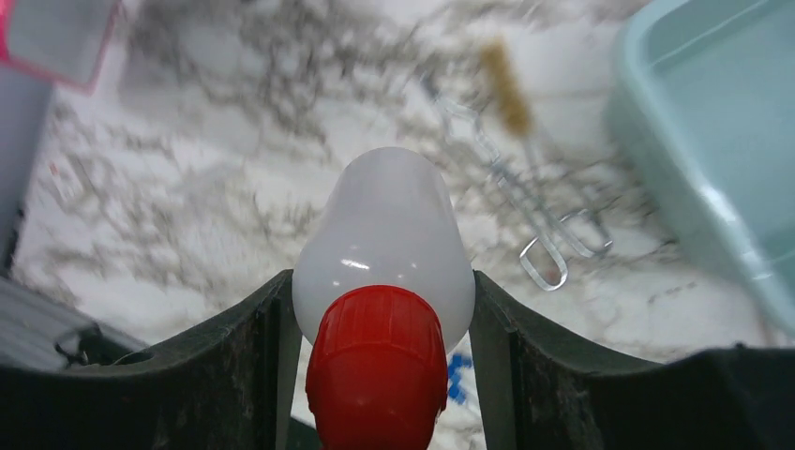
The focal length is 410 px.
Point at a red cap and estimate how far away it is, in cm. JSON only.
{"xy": [376, 374], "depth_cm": 8.5}
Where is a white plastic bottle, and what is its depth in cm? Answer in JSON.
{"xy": [382, 276], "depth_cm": 11.1}
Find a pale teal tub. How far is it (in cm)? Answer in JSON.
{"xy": [702, 103], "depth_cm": 35.0}
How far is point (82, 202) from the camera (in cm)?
49.2
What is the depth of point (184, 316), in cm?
46.5
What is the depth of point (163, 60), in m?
0.465
